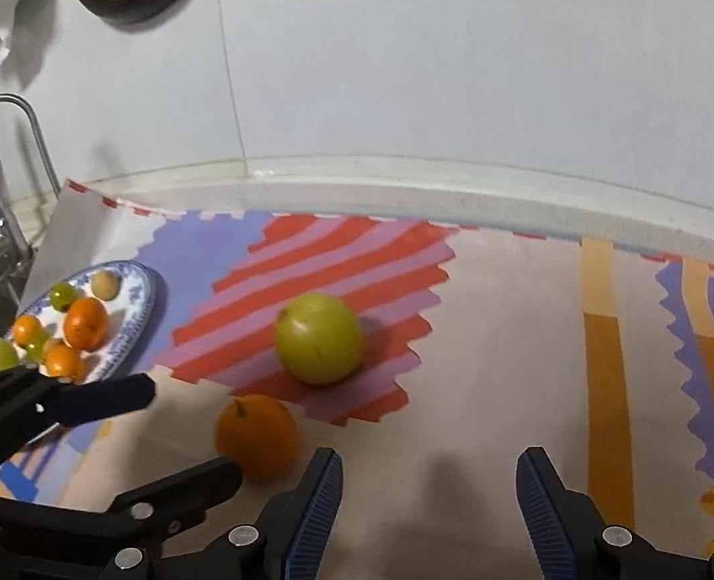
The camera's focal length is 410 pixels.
What's the distance from my viewpoint to pixel (x=574, y=559) in cm?
5.9 cm
camera distance: pixel (x=636, y=338) less than pixel (x=369, y=556)?
Nope
Estimate the camera's range to pixel (x=180, y=61). Give it in cm.
33.8 cm
Estimate, in the real 3D scene, the distance from pixel (x=180, y=61) to pixel (x=369, y=556). Give it in cm.
43.2 cm
camera-to-pixel (x=473, y=265) minus camera-to-pixel (x=563, y=317) in cm?
5.4 cm
Camera distance of pixel (x=601, y=267) in cm?
27.0 cm
